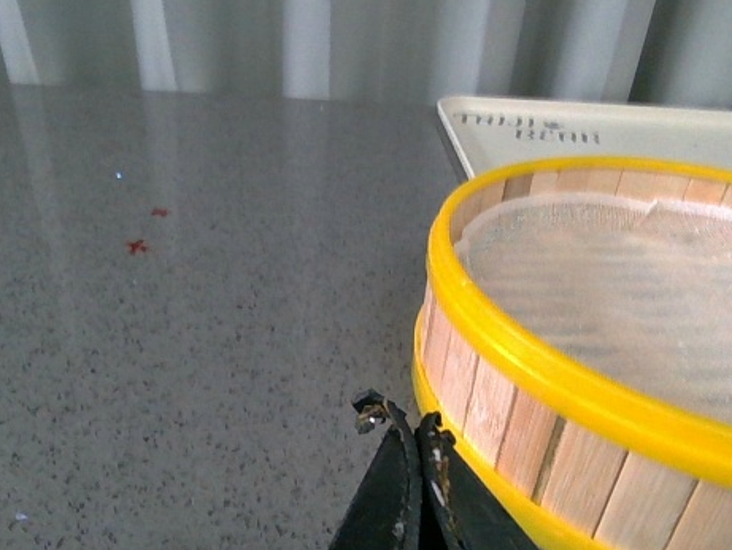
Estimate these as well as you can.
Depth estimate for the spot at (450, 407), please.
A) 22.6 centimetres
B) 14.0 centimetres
A)
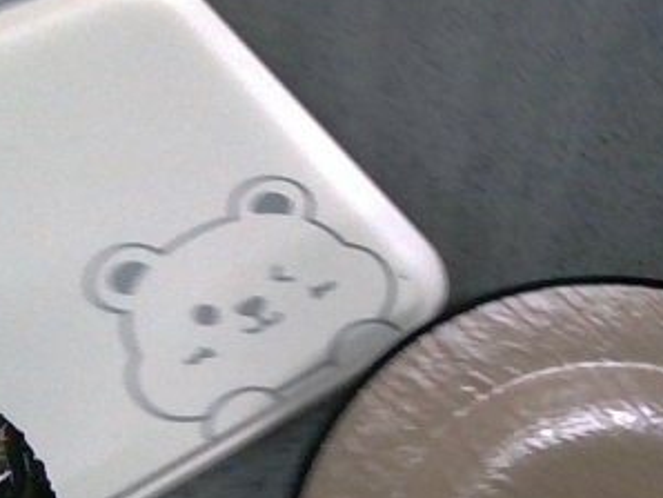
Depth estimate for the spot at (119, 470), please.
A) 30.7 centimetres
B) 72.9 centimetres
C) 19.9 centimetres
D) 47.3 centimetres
A)
